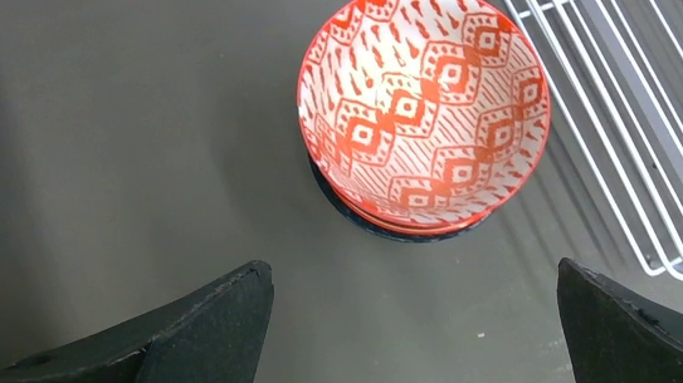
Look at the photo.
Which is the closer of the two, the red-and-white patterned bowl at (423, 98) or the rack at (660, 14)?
The red-and-white patterned bowl.
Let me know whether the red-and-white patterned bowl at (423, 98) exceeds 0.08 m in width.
Yes.
